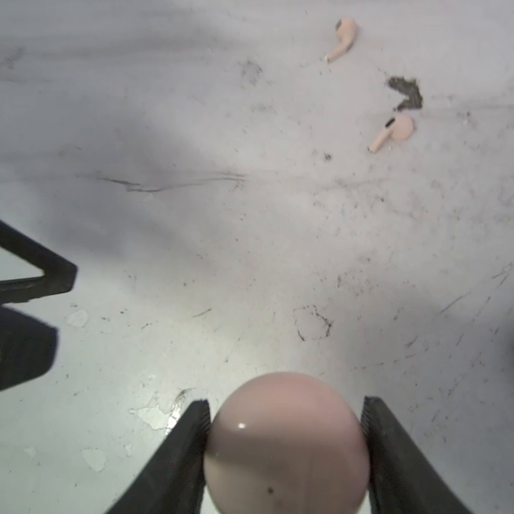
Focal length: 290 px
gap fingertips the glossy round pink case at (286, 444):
20 millimetres.
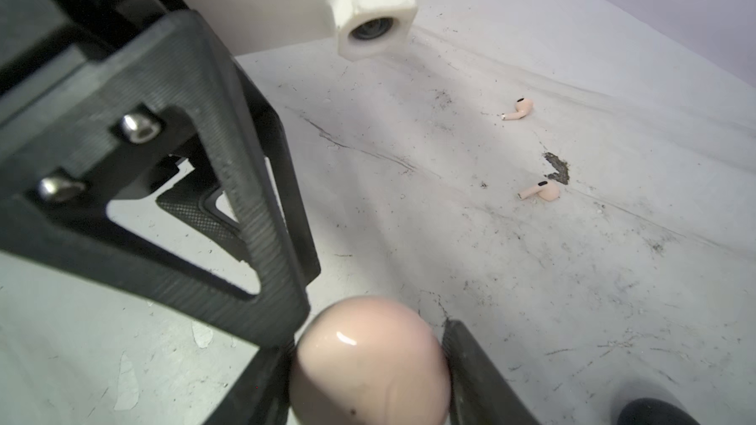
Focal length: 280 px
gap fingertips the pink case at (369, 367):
22 millimetres.
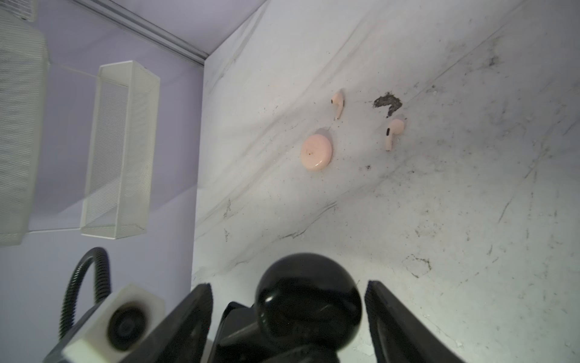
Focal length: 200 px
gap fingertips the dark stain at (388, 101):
231 millimetres.
